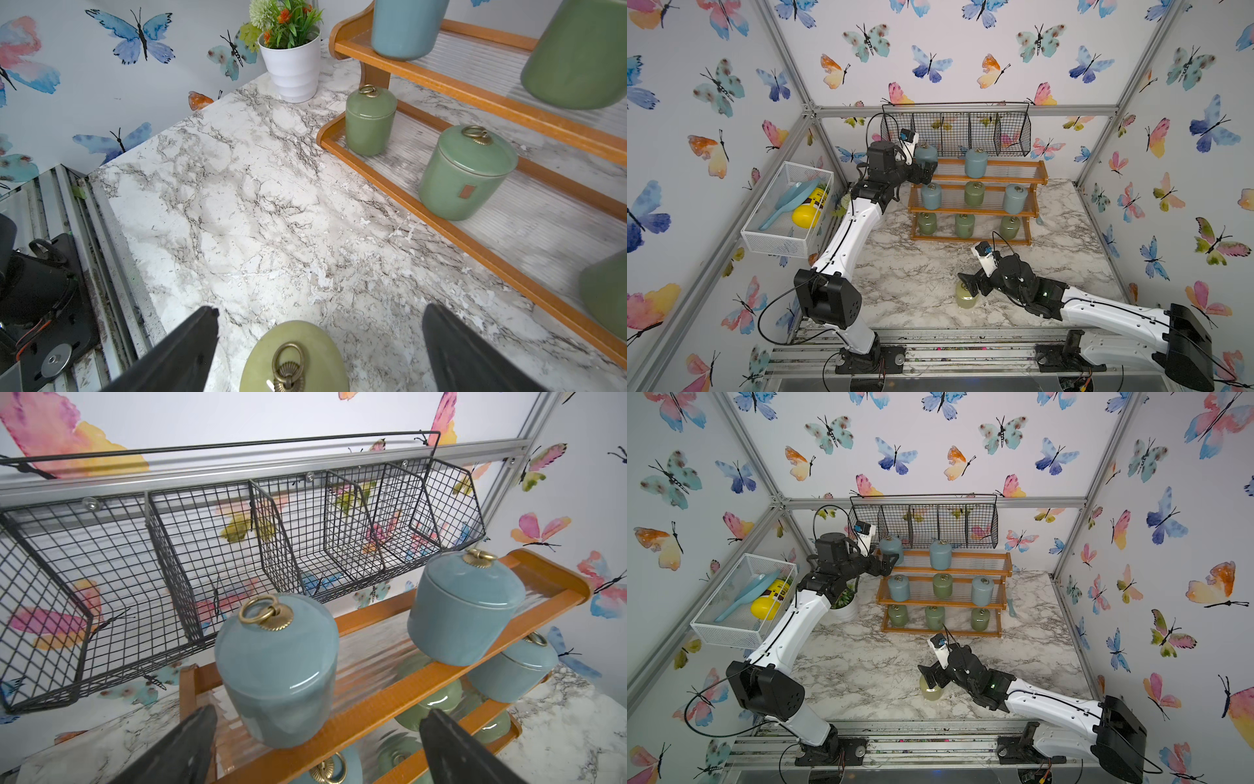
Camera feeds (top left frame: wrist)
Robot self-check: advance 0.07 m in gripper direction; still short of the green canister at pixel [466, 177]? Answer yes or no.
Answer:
Yes
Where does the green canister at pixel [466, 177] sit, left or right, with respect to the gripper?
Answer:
Right
